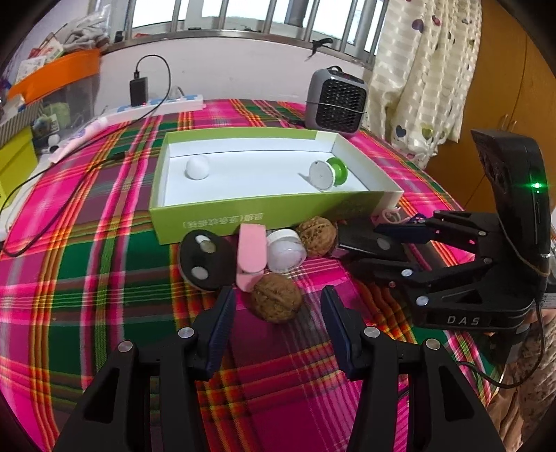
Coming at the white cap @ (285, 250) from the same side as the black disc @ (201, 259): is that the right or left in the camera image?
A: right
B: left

B: left

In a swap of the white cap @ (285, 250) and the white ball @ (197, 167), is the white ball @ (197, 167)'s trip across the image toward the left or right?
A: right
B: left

A: right

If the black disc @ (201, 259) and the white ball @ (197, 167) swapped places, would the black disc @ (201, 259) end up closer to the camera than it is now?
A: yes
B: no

B: no

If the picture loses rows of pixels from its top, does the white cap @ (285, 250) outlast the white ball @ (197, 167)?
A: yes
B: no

A: yes

